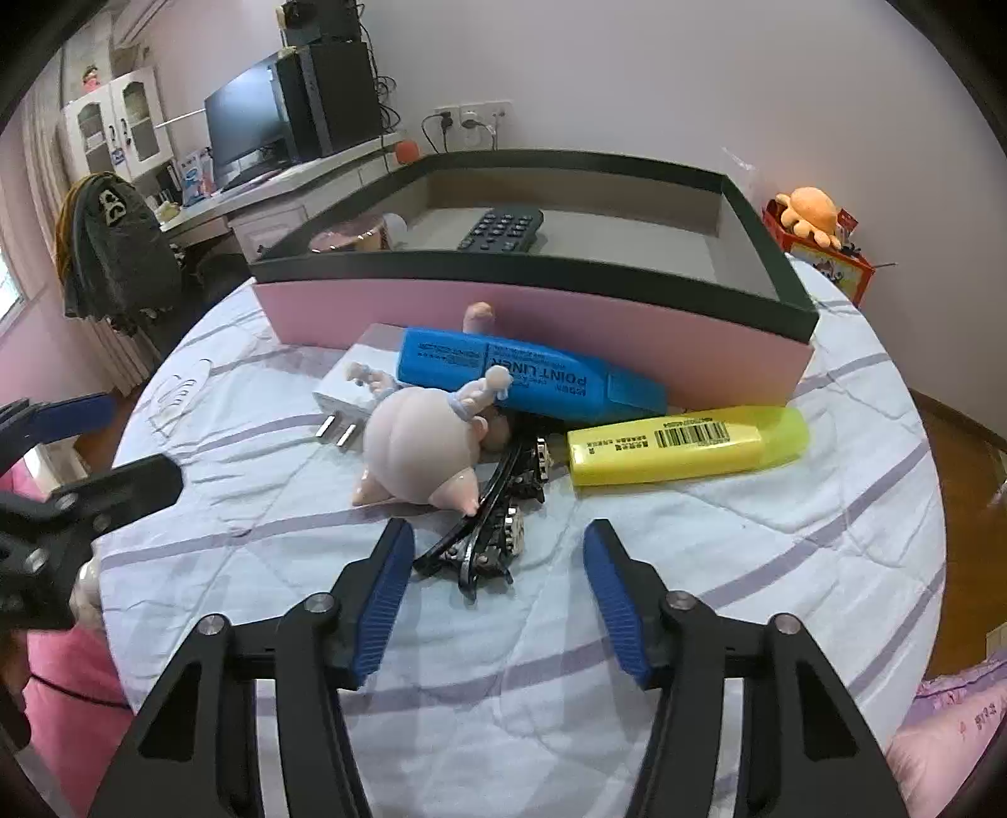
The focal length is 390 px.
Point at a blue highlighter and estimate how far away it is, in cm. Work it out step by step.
Pixel: (561, 384)
Edge pixels: (526, 411), (540, 345)
Size in pixels = √((540 − 526)² + (411 − 345)²) = 67 px
True size ≈ 2.5 cm
Distance from the camera = focal length × true size ÷ size in pixels = 390 × 2.5 ÷ 67 = 14.6 cm
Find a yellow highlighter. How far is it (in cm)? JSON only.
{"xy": [742, 438], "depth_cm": 12.3}
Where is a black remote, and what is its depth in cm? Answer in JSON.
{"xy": [505, 228], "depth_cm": 23.6}
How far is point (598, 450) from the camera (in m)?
0.131
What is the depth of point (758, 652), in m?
0.059
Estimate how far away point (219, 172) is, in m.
1.119
